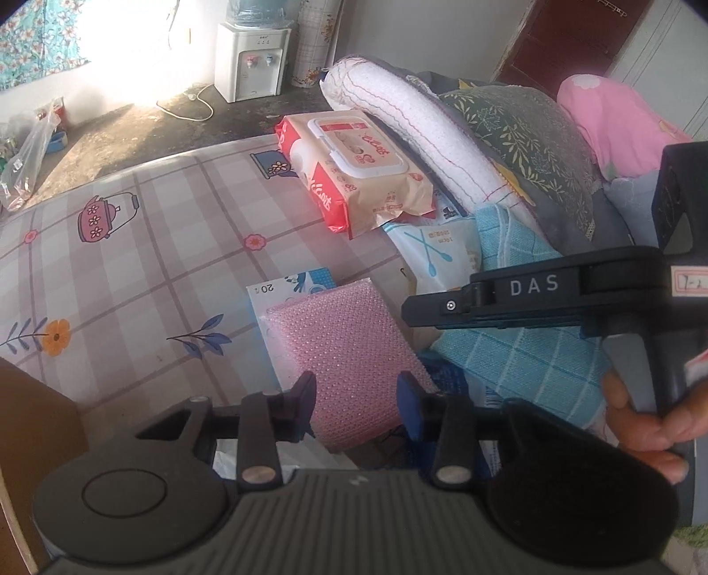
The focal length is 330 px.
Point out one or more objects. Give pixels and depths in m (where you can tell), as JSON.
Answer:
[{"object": "blue cloth", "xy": [522, 354], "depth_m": 0.210}, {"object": "blue-and-white box", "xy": [288, 292]}, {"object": "pink sponge", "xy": [350, 354]}, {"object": "checked table", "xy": [133, 266], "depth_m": 0.256}]

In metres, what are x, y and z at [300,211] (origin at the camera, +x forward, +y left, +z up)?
(0.334, 0.059, 0.096)

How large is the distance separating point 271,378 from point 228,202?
0.631 ft

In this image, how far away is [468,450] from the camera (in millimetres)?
69

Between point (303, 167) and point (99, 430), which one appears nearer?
point (99, 430)

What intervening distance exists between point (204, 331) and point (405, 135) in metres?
0.308

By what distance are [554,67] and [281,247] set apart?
2766 millimetres

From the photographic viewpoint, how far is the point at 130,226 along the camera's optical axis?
27.4 cm

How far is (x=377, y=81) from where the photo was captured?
1.161ft

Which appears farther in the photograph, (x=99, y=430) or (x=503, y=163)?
(x=503, y=163)

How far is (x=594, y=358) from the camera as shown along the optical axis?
18.8cm

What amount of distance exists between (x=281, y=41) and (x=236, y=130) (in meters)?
0.472

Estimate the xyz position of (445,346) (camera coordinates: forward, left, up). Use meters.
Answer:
(0.242, -0.067, -0.034)

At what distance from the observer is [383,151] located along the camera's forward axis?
329mm

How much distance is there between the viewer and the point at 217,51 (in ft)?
3.609

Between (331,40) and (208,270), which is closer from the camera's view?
(208,270)

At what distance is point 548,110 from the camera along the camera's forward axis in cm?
50.6

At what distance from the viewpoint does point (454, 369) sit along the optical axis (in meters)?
0.234
